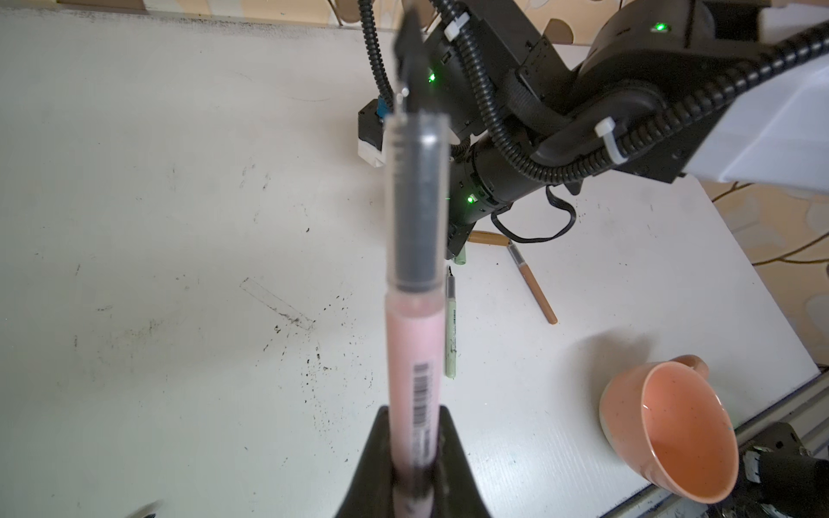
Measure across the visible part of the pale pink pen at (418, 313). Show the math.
Actual span ~ 1.1 cm
Edge pixels: (386, 314), (444, 313)
Span in pixels = sqrt((444 - 386)**2 + (314 - 313)**2) = 58 px
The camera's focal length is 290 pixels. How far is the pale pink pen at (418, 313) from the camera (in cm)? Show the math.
Depth = focal length * actual span / span in pixels = 290 * 1.1 / 58 = 5.5 cm
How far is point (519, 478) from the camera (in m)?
0.31
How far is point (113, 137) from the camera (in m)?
0.33
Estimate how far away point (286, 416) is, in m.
0.28
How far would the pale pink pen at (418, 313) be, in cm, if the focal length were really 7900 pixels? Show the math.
Depth = focal length * actual span / span in pixels = 7900 * 1.1 / 58 = 149.8 cm
